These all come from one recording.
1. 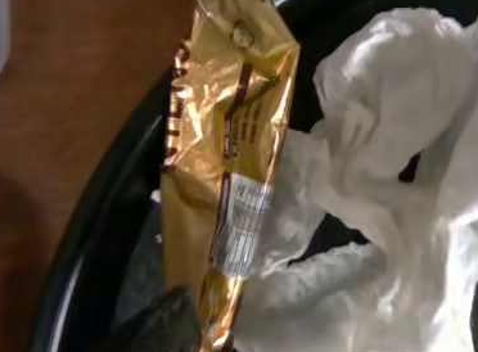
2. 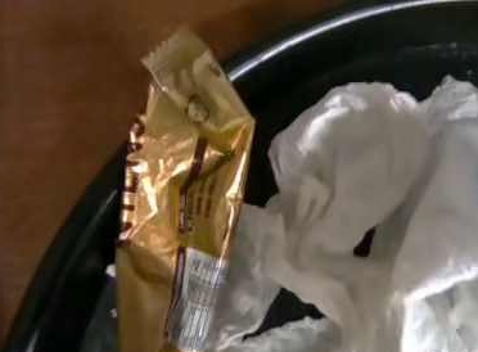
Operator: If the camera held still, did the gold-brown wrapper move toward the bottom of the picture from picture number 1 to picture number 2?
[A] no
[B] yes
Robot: [B]
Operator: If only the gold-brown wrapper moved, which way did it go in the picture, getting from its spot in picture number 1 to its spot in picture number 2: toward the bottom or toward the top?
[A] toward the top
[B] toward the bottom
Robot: [B]
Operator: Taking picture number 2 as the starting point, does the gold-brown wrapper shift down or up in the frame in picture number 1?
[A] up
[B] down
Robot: [A]
